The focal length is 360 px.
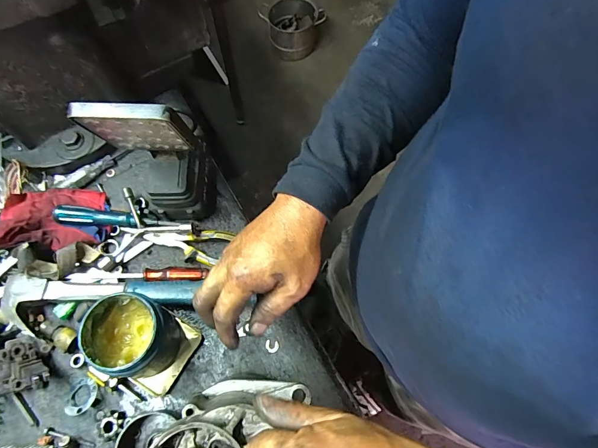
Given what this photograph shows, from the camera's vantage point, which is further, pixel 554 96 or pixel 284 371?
pixel 284 371

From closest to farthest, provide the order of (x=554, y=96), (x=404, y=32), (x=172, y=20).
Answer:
(x=554, y=96)
(x=404, y=32)
(x=172, y=20)

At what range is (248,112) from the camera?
5.282 feet

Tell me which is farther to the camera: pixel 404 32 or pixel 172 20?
pixel 172 20

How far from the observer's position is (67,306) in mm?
466

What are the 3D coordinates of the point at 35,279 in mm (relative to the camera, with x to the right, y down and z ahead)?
(-353, 75, 451)

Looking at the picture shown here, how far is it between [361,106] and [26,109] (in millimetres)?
465

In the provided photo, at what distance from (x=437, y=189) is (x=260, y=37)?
6.183 ft

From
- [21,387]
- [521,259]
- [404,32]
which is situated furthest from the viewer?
[21,387]

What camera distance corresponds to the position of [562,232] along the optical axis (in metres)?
0.18

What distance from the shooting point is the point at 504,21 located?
0.611 ft

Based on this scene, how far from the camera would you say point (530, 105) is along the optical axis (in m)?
0.18

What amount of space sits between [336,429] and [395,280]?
0.12 metres

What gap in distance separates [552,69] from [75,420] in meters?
0.56

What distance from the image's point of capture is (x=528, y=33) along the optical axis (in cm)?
17.4

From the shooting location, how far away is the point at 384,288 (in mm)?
300

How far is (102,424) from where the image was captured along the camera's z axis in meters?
0.41

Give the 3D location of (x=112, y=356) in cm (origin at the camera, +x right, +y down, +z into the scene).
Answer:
(-22.4, 15.9, 40.7)

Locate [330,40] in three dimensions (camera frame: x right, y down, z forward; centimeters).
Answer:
(14.1, -88.6, 178.7)

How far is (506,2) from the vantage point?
186 millimetres

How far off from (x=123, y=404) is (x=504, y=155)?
48.9 cm

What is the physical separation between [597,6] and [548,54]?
20mm
